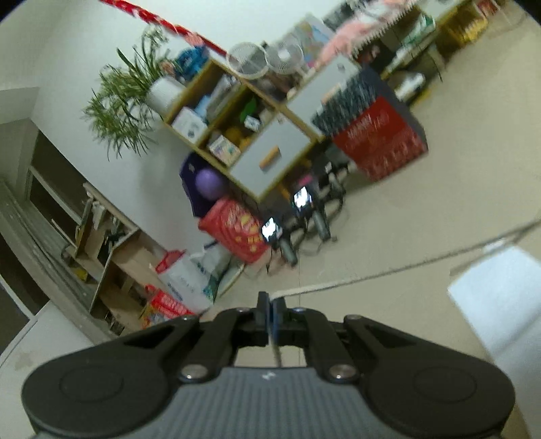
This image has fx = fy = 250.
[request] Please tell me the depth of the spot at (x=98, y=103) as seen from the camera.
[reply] Approximately 87.4 cm.
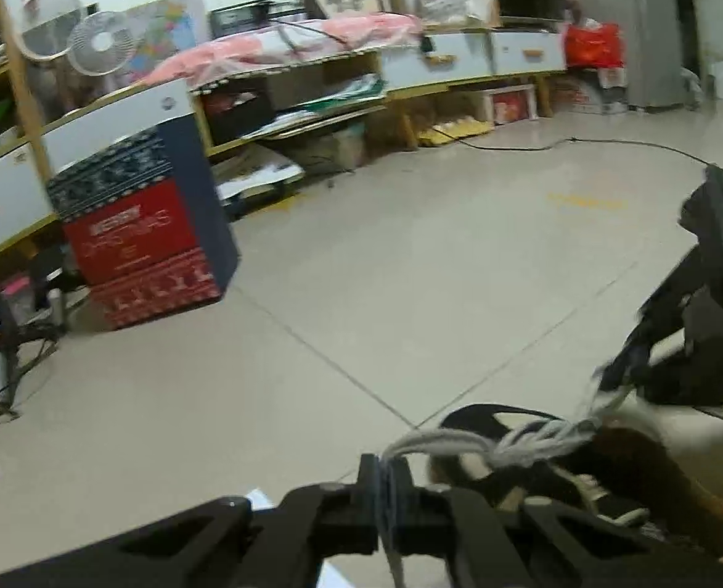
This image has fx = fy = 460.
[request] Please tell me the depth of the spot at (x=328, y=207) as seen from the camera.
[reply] Approximately 104.2 cm.
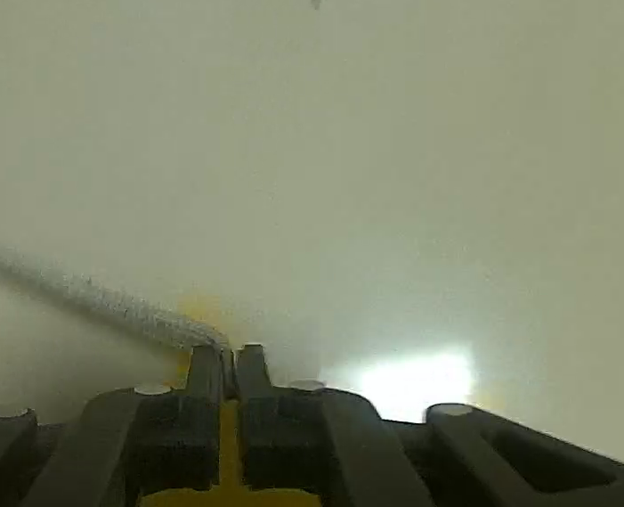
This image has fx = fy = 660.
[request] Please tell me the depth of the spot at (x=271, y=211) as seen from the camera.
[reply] Approximately 22.0 cm.
